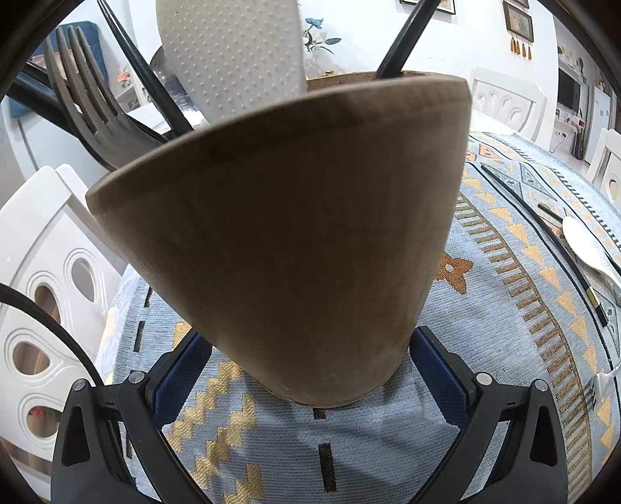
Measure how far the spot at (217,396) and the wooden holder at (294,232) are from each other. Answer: 4.9 inches
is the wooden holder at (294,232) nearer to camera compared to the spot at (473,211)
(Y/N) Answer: Y
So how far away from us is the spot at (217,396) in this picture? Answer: 4.6 inches
